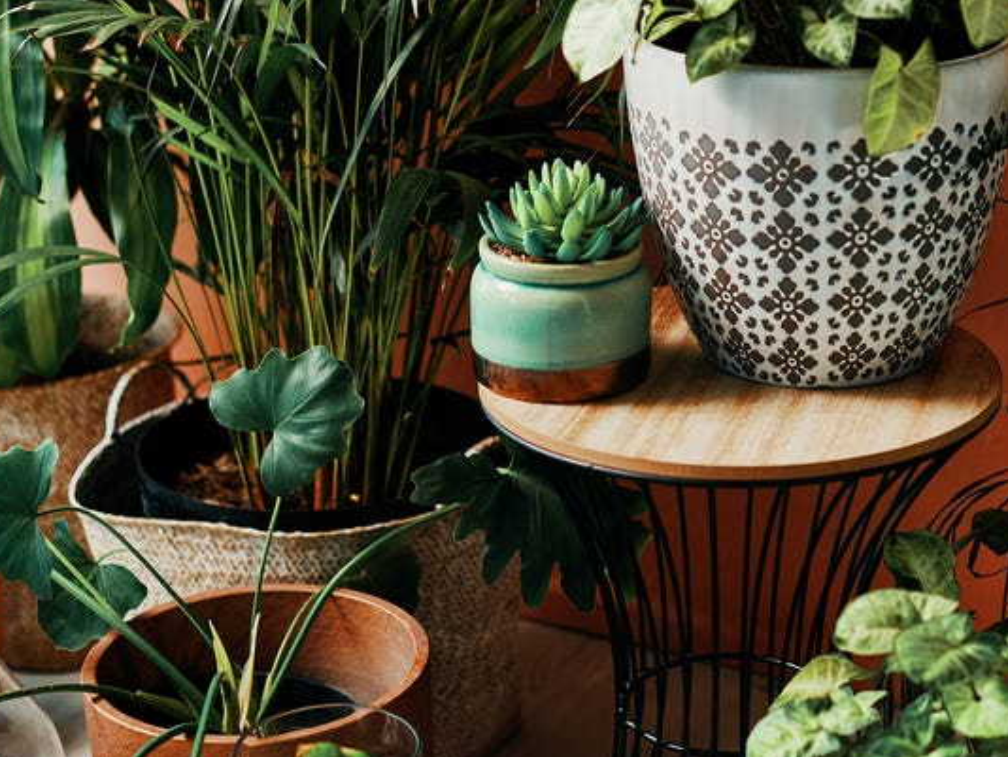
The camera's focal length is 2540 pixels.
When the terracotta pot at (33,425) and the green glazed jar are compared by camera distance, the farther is the terracotta pot.
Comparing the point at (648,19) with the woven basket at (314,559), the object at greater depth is the woven basket at (314,559).
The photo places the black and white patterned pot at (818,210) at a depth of 1.61 meters.
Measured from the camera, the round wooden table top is 1.65 meters away.
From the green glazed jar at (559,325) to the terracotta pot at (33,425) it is 0.67 meters.
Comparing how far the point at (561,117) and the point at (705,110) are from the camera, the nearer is the point at (705,110).
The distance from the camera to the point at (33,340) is 2.08 meters.
